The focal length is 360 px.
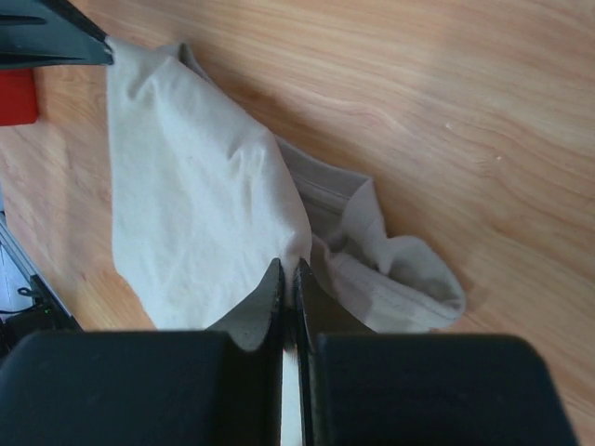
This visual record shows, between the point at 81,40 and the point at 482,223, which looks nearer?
the point at 482,223

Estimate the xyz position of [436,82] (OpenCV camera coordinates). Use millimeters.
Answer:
(62, -60, 155)

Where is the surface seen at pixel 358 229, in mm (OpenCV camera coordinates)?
(33, 4, 183)

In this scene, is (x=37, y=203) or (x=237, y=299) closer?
(x=237, y=299)

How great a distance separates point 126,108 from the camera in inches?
9.49

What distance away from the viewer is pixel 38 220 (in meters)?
0.58

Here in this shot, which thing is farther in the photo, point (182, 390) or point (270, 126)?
point (270, 126)

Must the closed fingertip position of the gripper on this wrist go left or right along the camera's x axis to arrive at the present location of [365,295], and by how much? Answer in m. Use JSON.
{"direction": "right", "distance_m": 0.037}

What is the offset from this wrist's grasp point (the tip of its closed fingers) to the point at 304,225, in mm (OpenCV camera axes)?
(6, -19, 9)

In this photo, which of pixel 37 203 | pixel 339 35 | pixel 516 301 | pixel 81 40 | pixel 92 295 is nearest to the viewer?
pixel 516 301

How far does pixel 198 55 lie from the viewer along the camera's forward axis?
24.6cm

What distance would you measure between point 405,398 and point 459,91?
15.1 centimetres

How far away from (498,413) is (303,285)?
88mm

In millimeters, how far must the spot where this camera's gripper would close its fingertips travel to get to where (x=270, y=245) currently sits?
27

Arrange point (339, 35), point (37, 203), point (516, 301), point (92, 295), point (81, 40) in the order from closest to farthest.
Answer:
1. point (516, 301)
2. point (339, 35)
3. point (81, 40)
4. point (92, 295)
5. point (37, 203)

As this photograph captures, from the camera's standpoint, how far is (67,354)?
0.03m

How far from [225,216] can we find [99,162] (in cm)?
24.1

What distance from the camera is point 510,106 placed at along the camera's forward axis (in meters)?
0.14

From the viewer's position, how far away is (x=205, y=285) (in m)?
0.25

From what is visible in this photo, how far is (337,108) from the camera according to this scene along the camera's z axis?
188 millimetres

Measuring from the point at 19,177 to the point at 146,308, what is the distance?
1.520 feet

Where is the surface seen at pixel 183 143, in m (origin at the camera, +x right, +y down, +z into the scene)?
(-0.068, -0.048, 0.223)

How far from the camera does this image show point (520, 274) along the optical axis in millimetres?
151

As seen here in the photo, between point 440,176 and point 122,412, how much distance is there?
0.525ft

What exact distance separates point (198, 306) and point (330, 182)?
13.9 cm

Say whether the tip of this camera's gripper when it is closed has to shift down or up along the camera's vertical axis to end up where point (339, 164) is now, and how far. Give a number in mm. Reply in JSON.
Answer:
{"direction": "up", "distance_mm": 51}

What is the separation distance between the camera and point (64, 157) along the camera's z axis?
17.48 inches
